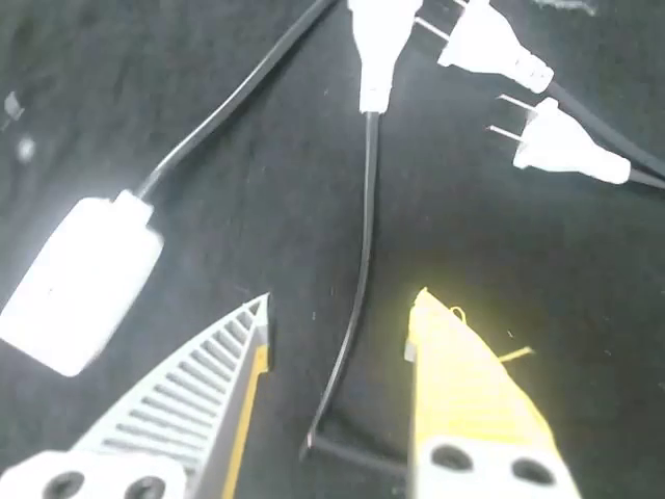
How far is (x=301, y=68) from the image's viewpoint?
158 millimetres

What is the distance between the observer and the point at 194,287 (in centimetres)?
16.2

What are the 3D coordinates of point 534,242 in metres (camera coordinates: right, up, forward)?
(0.075, 0.000, 0.166)

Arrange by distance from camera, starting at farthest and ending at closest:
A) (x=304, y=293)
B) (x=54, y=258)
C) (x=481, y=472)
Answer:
1. (x=304, y=293)
2. (x=54, y=258)
3. (x=481, y=472)

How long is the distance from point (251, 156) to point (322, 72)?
0.04 m

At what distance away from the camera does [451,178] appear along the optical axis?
163 mm

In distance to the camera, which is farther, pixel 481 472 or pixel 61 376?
pixel 61 376

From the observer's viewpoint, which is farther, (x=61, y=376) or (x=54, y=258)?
(x=61, y=376)

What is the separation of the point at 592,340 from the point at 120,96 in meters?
0.18

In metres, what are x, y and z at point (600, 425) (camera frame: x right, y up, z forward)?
(0.102, -0.067, 0.174)

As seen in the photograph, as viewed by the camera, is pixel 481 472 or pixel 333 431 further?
pixel 333 431

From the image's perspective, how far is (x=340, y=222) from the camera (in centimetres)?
16.2

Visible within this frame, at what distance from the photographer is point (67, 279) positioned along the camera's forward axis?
0.14m

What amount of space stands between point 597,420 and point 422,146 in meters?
0.12

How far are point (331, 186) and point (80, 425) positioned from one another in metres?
0.12

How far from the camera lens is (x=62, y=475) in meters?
0.07

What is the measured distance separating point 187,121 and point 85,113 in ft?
0.11

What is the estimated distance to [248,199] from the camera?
0.526 feet

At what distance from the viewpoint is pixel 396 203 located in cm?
16.3

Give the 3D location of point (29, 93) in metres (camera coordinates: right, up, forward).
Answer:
(-0.097, 0.050, 0.157)

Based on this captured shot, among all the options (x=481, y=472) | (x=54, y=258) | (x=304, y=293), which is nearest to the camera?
(x=481, y=472)

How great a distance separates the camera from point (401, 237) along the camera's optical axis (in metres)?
0.16

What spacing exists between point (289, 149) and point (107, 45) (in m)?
0.07
